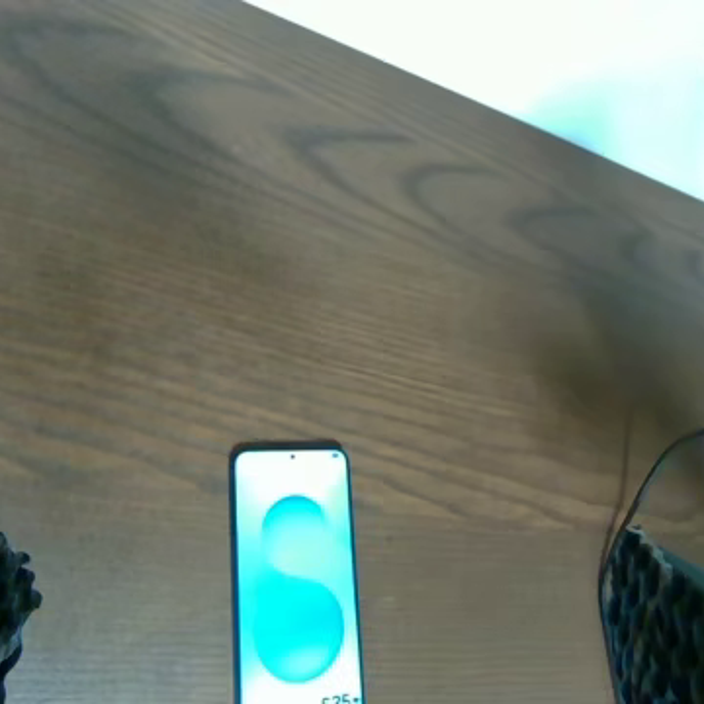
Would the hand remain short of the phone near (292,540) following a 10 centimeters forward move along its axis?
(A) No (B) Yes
(B) Yes
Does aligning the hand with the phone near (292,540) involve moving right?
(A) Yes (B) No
(B) No
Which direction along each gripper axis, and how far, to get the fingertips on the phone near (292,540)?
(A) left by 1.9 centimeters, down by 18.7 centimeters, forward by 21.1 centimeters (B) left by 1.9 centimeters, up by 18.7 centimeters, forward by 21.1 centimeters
(A) left by 1.9 centimeters, down by 18.7 centimeters, forward by 21.1 centimeters
